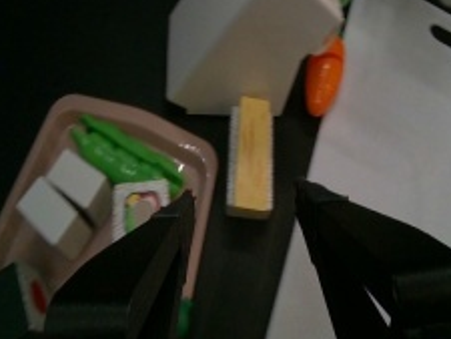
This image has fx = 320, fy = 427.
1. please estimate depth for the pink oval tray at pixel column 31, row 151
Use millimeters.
Roughly 254mm
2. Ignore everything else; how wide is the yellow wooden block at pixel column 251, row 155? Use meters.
Roughly 0.035m
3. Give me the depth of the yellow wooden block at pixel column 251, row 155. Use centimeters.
Roughly 26.4cm
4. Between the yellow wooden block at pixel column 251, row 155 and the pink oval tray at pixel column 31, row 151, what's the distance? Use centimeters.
Roughly 18.1cm
